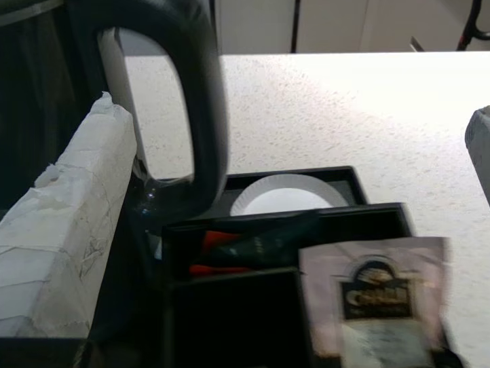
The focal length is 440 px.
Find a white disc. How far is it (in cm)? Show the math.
Position in the image: (284, 197)
Opposite edges: (237, 196), (335, 188)
Apparent span = √((335 - 237)² + (196 - 188)²) = 98 px
True span ≈ 9.4 cm
Distance from the camera = focal length × true span / apparent span = 440 × 9.4 / 98 = 42.2 cm
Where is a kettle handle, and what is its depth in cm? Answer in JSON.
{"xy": [199, 109], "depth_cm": 21.5}
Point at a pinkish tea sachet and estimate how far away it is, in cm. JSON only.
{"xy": [373, 305], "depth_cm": 25.9}
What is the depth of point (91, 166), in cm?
9.5
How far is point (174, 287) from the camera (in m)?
0.251
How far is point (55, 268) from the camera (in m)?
0.073
